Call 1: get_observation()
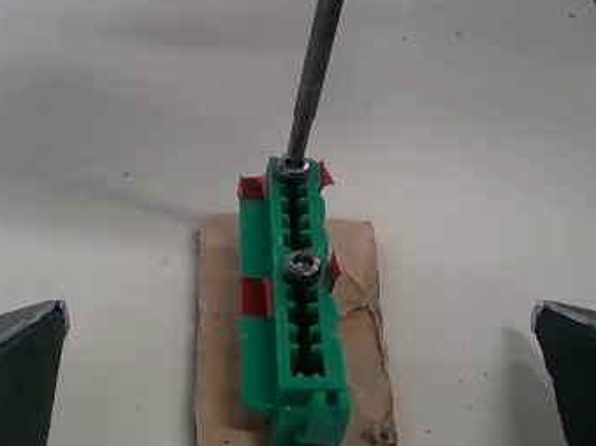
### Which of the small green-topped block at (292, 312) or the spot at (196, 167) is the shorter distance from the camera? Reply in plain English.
Of the spot at (196, 167) and the small green-topped block at (292, 312), the one nearer the lens is the small green-topped block at (292, 312).

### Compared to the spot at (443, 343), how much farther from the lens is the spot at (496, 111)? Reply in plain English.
Compared with the spot at (443, 343), the spot at (496, 111) is farther from the lens by 1.8 in.

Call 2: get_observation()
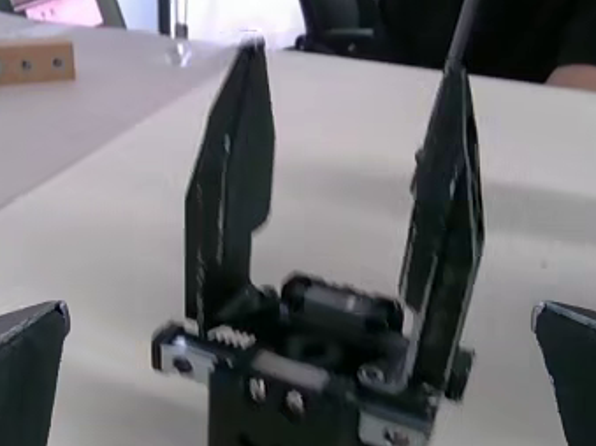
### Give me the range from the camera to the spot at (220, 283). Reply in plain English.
The spot at (220, 283) lies at roughly 7.1 in from the camera.

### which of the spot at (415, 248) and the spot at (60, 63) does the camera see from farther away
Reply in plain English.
Given the spot at (415, 248) and the spot at (60, 63), the farther one from the lens is the spot at (60, 63).

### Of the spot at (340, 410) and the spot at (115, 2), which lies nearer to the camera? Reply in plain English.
Between the spot at (340, 410) and the spot at (115, 2), the one more in the foreground is the spot at (340, 410).

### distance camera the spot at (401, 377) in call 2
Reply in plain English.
The distance between the lens and the spot at (401, 377) in call 2 is 6.6 in.

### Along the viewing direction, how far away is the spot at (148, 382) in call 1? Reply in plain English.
From where the picture was taken, the spot at (148, 382) in call 1 is about 3.8 in away.

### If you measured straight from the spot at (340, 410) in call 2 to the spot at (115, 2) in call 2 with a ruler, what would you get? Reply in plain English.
distance from the spot at (340, 410) in call 2 to the spot at (115, 2) in call 2 is roughly 45.3 in

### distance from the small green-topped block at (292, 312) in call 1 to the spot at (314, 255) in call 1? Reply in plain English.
The estimated distance from the spot at (314, 255) in call 1 to the small green-topped block at (292, 312) in call 1 is 0.3 in.

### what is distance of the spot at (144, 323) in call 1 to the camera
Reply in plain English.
The distance from the camera to the spot at (144, 323) in call 1 is 4.1 in.

